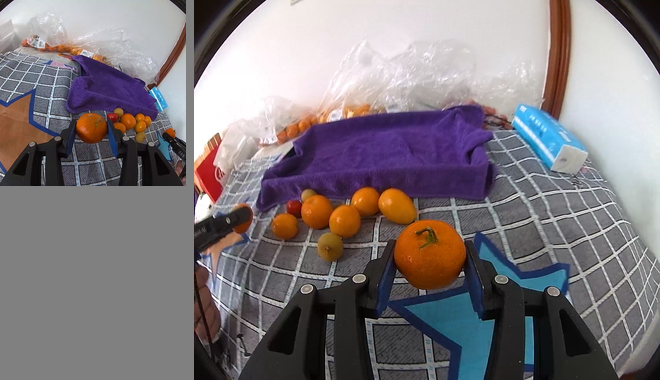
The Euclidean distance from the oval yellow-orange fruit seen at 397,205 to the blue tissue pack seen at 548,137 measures 257mm.
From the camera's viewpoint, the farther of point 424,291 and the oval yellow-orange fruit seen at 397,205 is the oval yellow-orange fruit seen at 397,205.
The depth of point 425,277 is 90mm.
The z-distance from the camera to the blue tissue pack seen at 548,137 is 236mm.
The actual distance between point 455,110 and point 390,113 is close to 132mm.
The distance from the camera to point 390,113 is 331mm.
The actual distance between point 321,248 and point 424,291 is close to 99mm.
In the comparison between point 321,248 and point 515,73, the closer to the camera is point 321,248.
